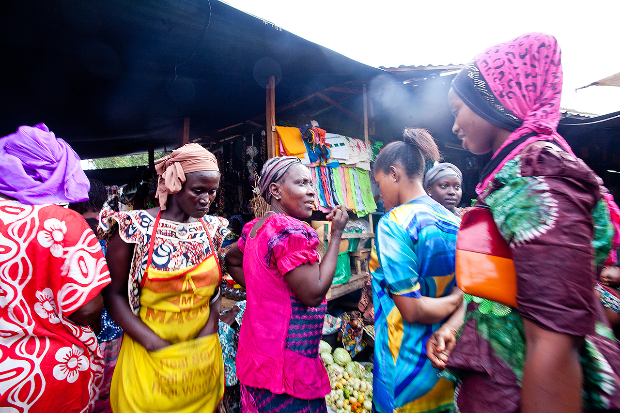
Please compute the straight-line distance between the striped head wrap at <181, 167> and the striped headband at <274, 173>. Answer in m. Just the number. 0.33
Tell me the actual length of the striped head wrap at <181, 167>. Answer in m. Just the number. 0.24
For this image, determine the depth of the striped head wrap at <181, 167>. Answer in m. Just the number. 1.19
